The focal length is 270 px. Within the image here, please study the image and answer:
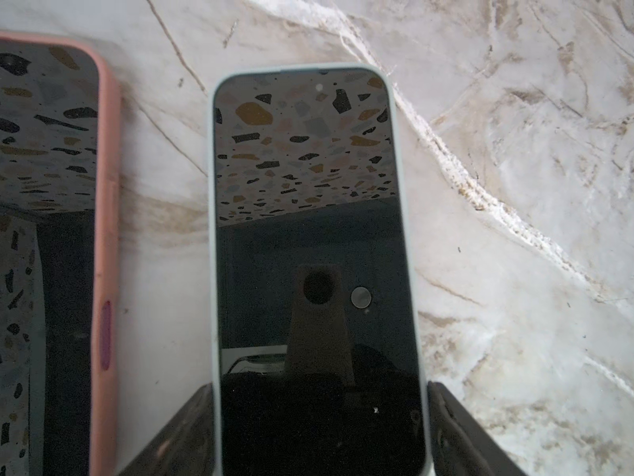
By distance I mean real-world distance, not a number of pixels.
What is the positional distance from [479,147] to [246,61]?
0.121 metres

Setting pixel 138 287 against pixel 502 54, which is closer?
pixel 138 287

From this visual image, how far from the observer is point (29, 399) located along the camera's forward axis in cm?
8.3

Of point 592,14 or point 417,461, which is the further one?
point 592,14

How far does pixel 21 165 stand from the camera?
0.093 metres

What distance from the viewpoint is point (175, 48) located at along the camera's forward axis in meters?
0.121

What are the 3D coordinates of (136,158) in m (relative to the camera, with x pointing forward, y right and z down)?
(0.110, -0.071, -0.029)

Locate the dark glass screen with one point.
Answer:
[311, 255]

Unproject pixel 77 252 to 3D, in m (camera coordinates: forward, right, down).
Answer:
(0.093, -0.081, 0.005)

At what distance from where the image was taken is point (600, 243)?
14.2 cm

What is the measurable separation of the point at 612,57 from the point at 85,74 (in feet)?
0.924

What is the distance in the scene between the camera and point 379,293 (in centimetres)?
9.8

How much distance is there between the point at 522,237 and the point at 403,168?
0.071 meters

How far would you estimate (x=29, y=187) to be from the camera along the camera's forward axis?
3.65 inches

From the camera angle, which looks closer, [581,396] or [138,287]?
[138,287]

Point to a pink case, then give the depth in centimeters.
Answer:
(107,206), 9.6 centimeters

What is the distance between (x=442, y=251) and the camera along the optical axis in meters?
0.125

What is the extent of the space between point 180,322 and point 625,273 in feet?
0.740

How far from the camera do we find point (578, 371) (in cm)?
12.7
